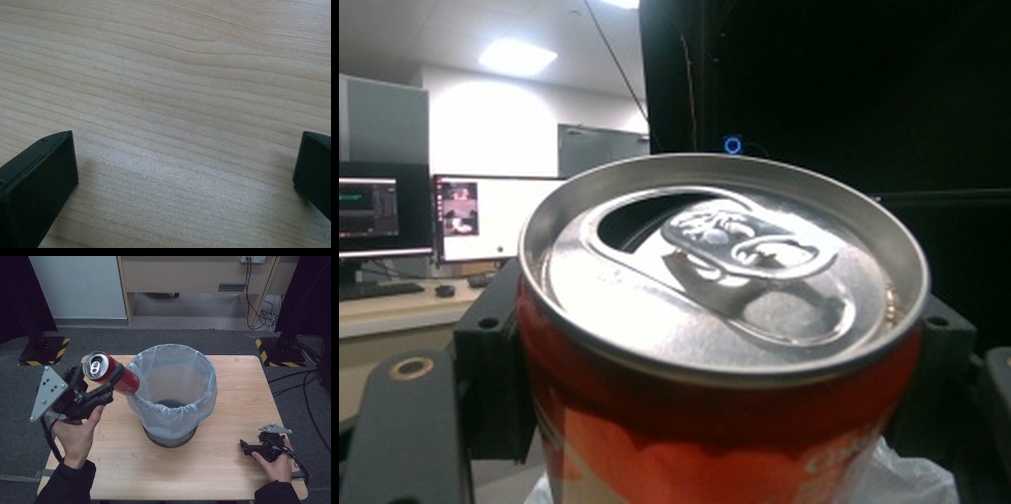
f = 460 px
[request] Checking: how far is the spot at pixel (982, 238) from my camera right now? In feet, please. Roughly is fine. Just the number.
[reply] 3
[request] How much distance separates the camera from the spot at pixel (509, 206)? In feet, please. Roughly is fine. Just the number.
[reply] 6
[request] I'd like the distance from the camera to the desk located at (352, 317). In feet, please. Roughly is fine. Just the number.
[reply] 4
